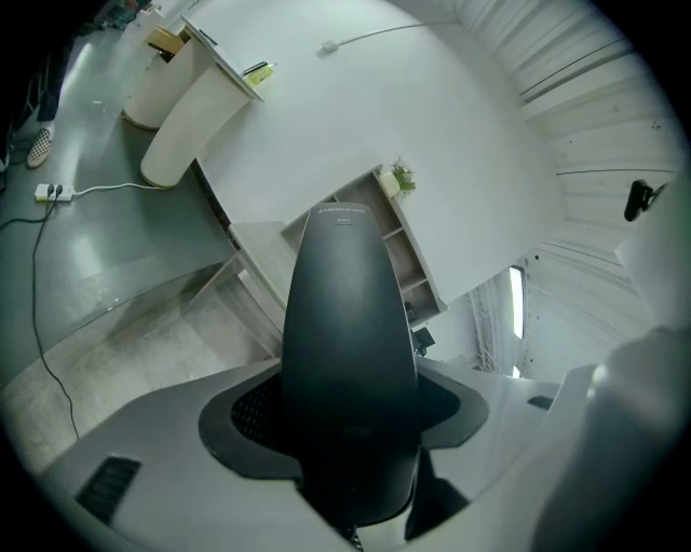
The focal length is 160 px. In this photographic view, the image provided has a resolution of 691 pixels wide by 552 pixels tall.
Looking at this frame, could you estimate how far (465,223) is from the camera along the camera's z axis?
2.729 ft

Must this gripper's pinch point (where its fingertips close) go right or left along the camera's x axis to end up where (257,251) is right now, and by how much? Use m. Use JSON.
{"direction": "left", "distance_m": 0.336}

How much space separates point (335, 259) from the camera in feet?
0.336

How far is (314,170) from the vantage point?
2.712 feet

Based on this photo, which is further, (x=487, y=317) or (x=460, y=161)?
(x=487, y=317)

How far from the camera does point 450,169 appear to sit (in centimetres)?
74.7

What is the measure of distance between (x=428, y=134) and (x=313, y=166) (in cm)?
69.4

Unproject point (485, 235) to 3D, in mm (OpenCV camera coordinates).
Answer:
(889, -265, 838)

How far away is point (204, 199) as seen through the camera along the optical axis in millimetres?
907

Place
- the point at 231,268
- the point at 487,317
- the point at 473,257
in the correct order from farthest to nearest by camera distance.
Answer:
the point at 487,317
the point at 473,257
the point at 231,268

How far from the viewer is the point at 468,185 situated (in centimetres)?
76.1

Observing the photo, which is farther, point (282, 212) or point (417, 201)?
point (282, 212)

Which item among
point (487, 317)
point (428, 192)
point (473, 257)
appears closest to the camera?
point (428, 192)

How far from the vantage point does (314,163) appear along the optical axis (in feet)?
2.667

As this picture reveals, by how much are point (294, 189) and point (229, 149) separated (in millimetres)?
614

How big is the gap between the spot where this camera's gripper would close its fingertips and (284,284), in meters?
0.570

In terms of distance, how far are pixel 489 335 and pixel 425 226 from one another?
4.281 meters

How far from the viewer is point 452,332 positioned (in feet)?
11.948

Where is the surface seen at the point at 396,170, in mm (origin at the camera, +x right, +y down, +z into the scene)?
(242, -506, 678)

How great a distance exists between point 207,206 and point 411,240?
138.6 cm

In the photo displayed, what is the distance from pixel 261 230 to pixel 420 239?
32.91 inches

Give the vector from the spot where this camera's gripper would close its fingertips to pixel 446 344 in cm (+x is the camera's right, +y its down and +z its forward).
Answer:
(266.5, 175.2, 365.1)

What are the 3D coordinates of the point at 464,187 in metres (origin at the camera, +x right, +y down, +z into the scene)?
(0.701, -0.533, 0.766)

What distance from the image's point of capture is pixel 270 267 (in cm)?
58.6

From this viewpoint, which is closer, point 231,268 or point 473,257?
point 231,268

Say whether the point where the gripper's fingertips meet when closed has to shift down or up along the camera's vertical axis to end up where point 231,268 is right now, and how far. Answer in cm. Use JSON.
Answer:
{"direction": "up", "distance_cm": 9.2}

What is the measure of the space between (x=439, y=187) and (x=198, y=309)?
163.6 cm
